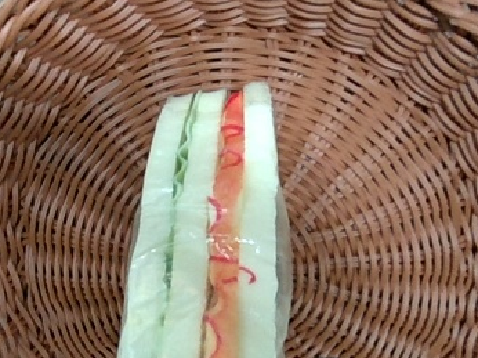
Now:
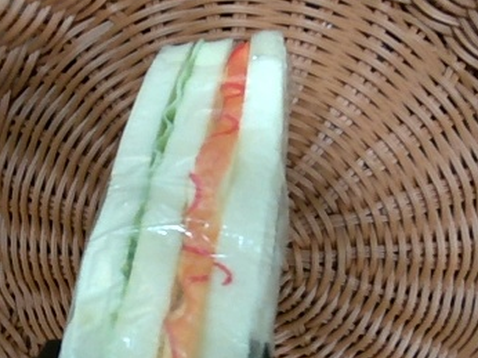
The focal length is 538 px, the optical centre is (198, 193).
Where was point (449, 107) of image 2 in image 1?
[404, 137]
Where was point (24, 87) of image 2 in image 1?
[47, 136]
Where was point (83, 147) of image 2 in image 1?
[99, 184]
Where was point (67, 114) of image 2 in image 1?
[84, 156]
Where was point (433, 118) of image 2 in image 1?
[390, 147]
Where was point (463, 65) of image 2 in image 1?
[413, 103]
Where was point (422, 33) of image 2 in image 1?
[377, 78]
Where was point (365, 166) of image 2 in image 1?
[337, 190]
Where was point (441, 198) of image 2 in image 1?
[402, 214]
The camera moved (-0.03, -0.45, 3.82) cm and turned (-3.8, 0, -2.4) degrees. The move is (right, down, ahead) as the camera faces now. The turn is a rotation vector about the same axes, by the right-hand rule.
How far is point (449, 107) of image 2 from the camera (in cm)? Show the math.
Match in image 1: (404, 137)
Lens distortion: small
Corrected for the turn = (404, 137) rotated by (3.8, 0, 2.4) degrees = (409, 109)
Shift in x = 409 - 449 = -40 px
Pixels from centre = 409 - 198 = 211 px
Depth = (focal length * move right - pixels from centre * move ahead) / shift = (538 * (-0.03) - 211 * 3.82) / (-40) = (-16.14 - 806.02) / (-40) = -822.16 / (-40) = 20.6 cm
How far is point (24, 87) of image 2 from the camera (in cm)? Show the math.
Match in image 1: (47, 136)
Lens distortion: small
Corrected for the turn = (47, 136) rotated by (3.8, 0, 2.4) degrees = (49, 93)
Shift in x = 49 - 24 = 25 px
Pixels from centre = 49 - 198 = -149 px
Depth = (focal length * move right - pixels from centre * move ahead) / shift = (538 * (-0.03) - (-149) * 3.82) / 25 = (-16.14 - (-569.18)) / 25 = 553.04 / 25 = 22.1 cm
